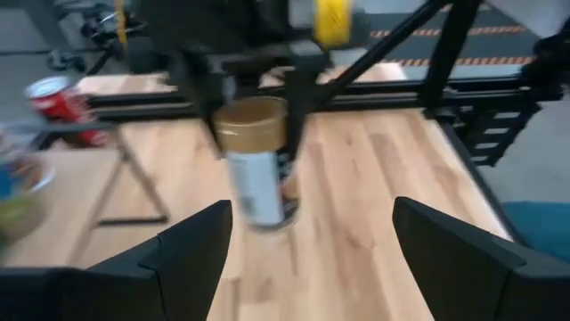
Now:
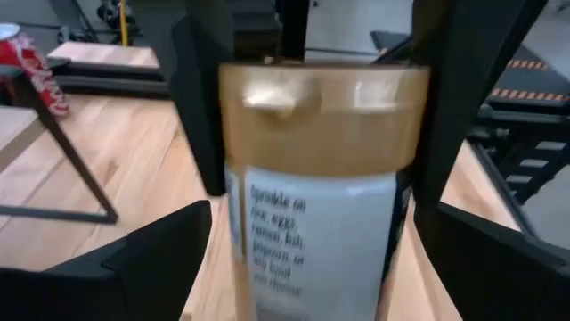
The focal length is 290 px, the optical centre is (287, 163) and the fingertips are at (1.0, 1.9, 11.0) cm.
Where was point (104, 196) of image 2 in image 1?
[158, 199]
